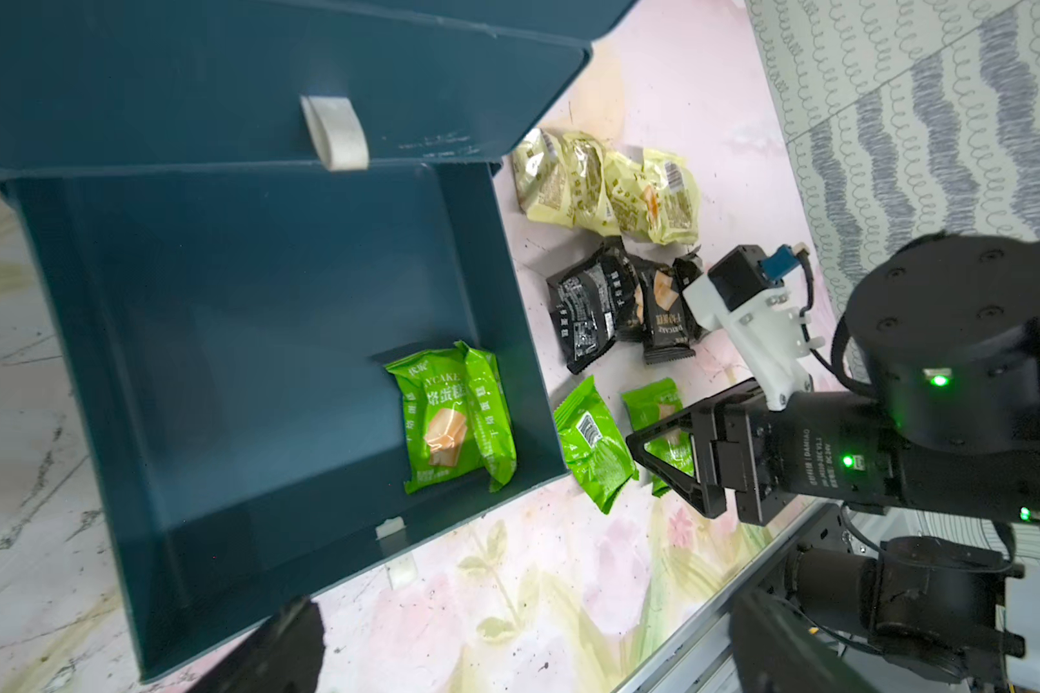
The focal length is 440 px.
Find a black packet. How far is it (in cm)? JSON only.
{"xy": [668, 338], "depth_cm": 35.9}
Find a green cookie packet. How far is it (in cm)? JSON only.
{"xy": [595, 454], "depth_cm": 30.2}
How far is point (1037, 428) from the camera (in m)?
0.15
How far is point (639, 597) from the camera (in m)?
0.33
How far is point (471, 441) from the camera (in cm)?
25.8
